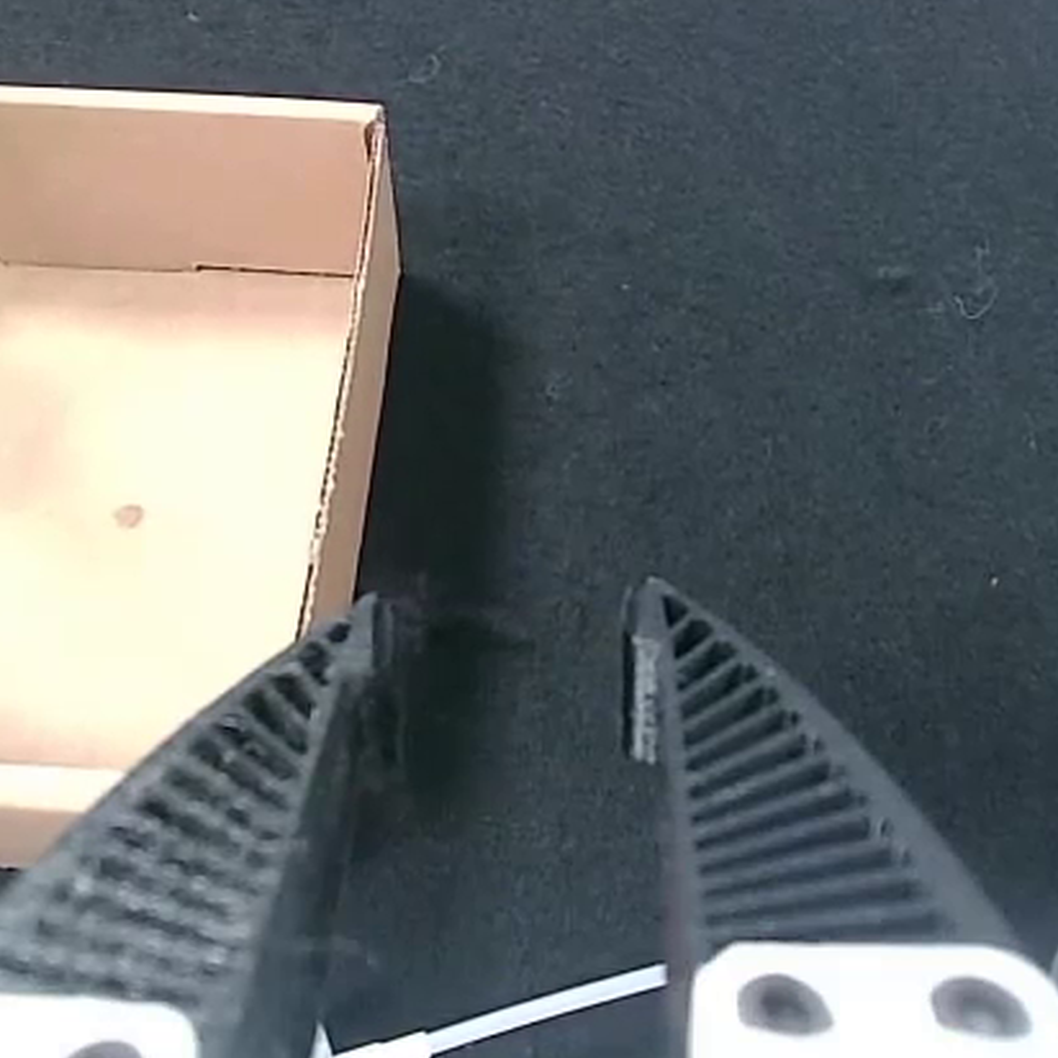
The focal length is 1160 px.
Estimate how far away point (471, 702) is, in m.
0.234
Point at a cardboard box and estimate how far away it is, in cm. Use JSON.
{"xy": [119, 481], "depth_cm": 26.0}
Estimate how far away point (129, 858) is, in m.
0.093
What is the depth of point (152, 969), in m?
0.083
